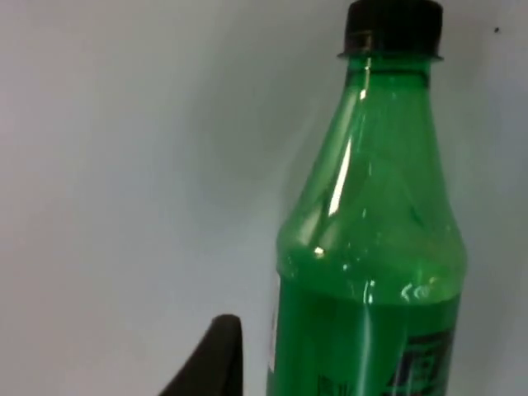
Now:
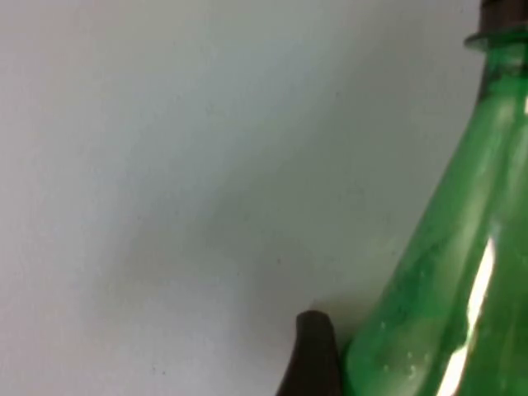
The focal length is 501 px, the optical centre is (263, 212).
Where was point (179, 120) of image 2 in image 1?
[236, 104]
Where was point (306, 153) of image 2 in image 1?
[306, 127]
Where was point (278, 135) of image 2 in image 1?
[290, 116]
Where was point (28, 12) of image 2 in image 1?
[159, 40]
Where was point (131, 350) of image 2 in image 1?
[198, 236]
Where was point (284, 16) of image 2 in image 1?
[298, 50]
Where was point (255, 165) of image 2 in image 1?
[276, 132]
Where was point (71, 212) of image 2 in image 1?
[171, 153]
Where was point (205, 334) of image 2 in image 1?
[241, 229]
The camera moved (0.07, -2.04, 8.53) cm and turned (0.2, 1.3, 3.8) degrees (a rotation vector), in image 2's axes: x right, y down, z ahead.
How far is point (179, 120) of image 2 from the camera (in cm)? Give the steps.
In image 1: (236, 104)
Lens distortion: small
Without the rotation = (236, 104) rotated by (-0.2, -1.3, -3.8) degrees = (218, 108)
Shift in x = 218 - 179 = 39 px
Pixels from centre = 218 - 263 = -45 px
Depth = (focal length × move right - pixels from centre × move ahead) / shift = (501 × 0.07 - (-45) × 8.53) / 39 = (35.07 - (-383.85)) / 39 = 418.92 / 39 = 10.7 cm
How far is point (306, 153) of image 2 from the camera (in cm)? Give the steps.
In image 1: (306, 127)
Lens distortion: small
Without the rotation = (306, 127) rotated by (-0.2, -1.3, -3.8) degrees = (289, 127)
Shift in y = 127 - 153 = -26 px
Pixels from centre = 127 - 212 = -85 px
Depth = (focal length × move down - pixels from centre × move ahead) / shift = (501 × (-2.04) - (-85) × 8.53) / (-26) = (-1022.04 - (-725.05)) / (-26) = -296.99 / (-26) = 11.4 cm
